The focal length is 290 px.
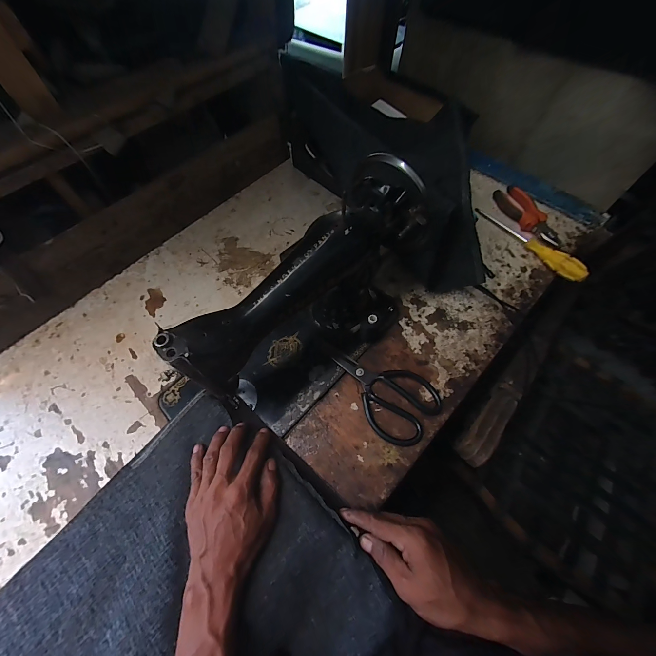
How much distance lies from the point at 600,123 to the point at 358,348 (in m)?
0.632

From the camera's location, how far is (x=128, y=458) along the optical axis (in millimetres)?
398

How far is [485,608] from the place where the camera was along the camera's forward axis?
27.7 centimetres

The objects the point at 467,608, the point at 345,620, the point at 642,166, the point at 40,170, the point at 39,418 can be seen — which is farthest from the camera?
the point at 642,166

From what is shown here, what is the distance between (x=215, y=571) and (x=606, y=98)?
940mm

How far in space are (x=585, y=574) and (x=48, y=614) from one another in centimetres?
91.3

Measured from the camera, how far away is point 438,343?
0.465 m

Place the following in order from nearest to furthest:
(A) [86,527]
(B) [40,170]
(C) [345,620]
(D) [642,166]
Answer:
(C) [345,620] → (A) [86,527] → (B) [40,170] → (D) [642,166]

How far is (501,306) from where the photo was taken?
480mm

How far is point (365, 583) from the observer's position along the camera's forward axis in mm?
323

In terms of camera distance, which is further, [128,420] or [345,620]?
[128,420]

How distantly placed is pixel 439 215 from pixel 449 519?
3.253 feet

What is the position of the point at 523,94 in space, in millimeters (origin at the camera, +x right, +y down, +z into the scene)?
(409, -488, 612)

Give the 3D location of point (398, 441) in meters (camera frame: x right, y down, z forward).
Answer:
(0.096, 0.154, 0.398)

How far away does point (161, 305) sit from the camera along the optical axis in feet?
1.663

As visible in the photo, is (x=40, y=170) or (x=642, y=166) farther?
(x=642, y=166)

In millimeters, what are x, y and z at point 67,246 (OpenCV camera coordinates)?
(-507, -158, 569)

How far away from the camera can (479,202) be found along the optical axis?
0.594 metres

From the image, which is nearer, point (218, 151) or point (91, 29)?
point (91, 29)

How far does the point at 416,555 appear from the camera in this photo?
11.65 inches

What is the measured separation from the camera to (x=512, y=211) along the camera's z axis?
561 mm

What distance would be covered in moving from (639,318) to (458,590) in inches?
29.80
